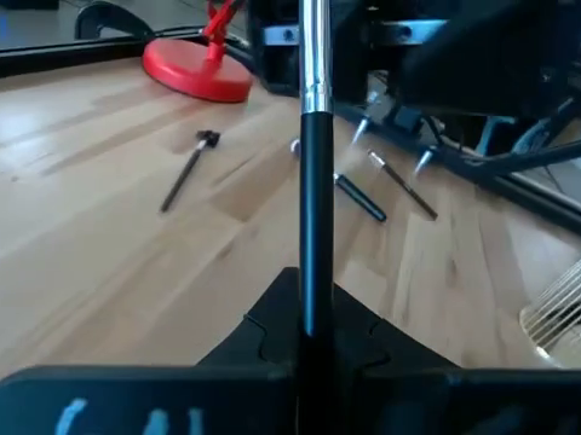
Distance of the dark-handled brush at (312, 158) from the lens?
Answer: 7.8 cm
Could you estimate how far the point at (275, 148) is from the camera?
Answer: 45.4 cm
What's the straight distance from the dark-handled brush at (312, 158) over to the point at (230, 325)?
Answer: 17.7 cm
How far does the camera sit from the point at (230, 325)?
Answer: 23.3 cm
How far away does the point at (22, 152) sit from the point where this was shot?
Answer: 28.3 cm
